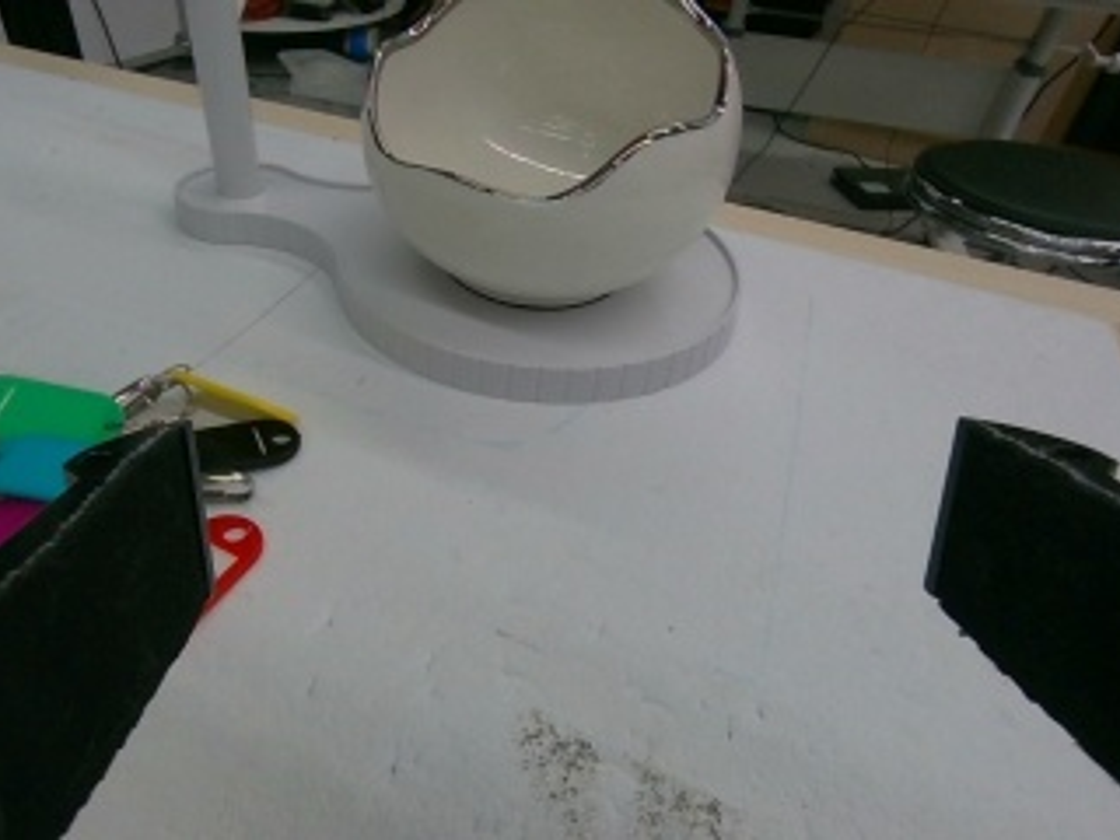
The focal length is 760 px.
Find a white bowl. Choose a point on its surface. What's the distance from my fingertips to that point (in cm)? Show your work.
Where the fingertips would meet: pixel (546, 463), depth ≈ 11.2 cm
White bowl: pixel (551, 113), depth ≈ 31.3 cm
Forward = object depth − fingertip depth = 31.3 − 11.2 = 20.1 cm
Right of the fingertips ≈ 1.8 cm
Down from the fingertips ≈ -13.2 cm
Total distance = √(forward² + right² + down²) = √(20.1² + 1.8² + (-13.2)²) = 24.1 cm
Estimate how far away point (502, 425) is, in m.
0.255
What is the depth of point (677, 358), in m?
0.273
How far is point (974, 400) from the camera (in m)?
0.281
